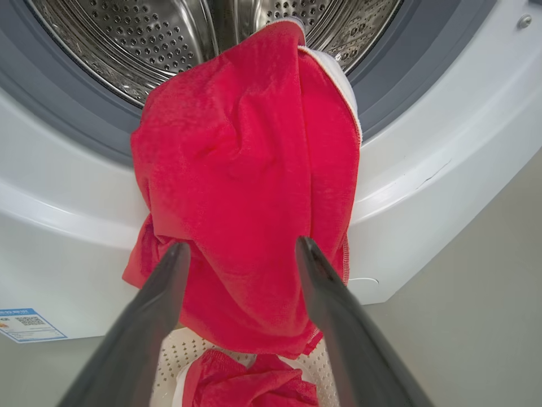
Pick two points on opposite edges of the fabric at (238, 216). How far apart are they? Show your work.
Actual size ≈ 26.5 cm
Edges: (226, 348), (255, 32)
Apparent size = √((255 - 226)² + (348 - 32)²) = 317 px
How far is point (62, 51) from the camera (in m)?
0.200
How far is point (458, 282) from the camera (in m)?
0.531
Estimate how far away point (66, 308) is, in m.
0.305
